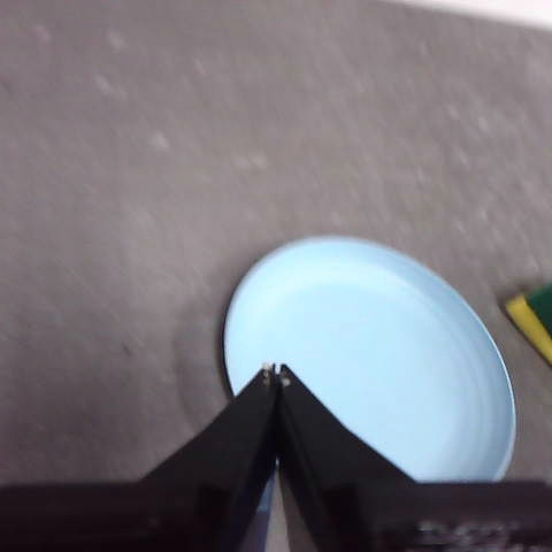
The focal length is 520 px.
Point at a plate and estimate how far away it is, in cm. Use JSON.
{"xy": [380, 338], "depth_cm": 37.7}
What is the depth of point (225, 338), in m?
0.335
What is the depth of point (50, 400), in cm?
28.9
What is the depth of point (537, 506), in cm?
5.4
